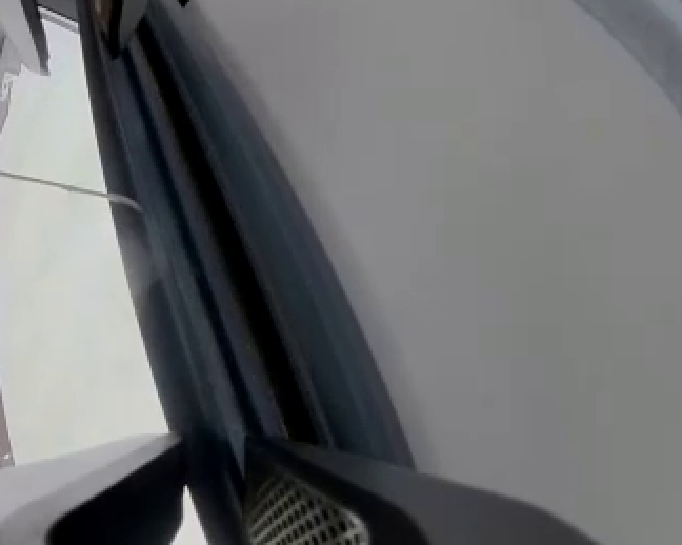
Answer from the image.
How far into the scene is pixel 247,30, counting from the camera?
12.2 inches.
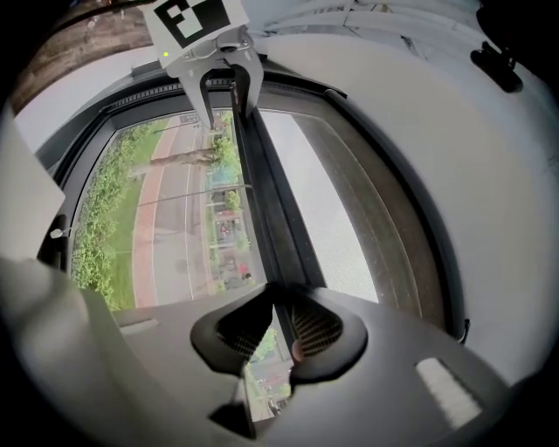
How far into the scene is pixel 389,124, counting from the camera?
11.0 inches.
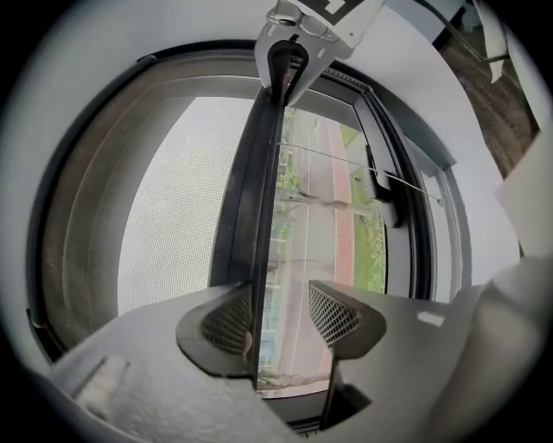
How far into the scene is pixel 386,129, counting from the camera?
8.6 inches.
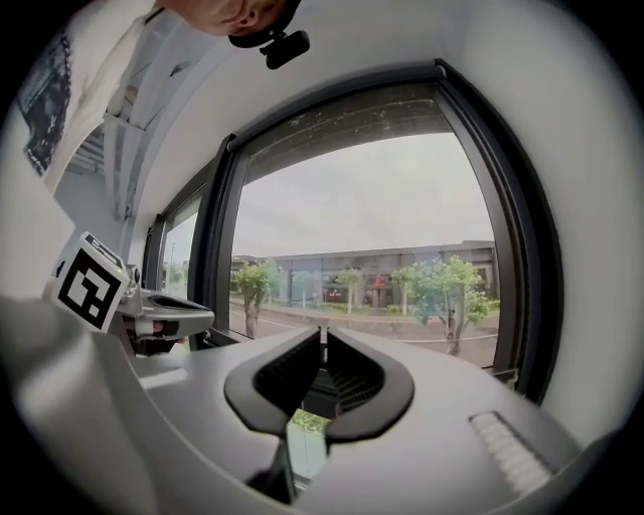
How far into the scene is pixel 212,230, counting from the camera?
18.5 inches.
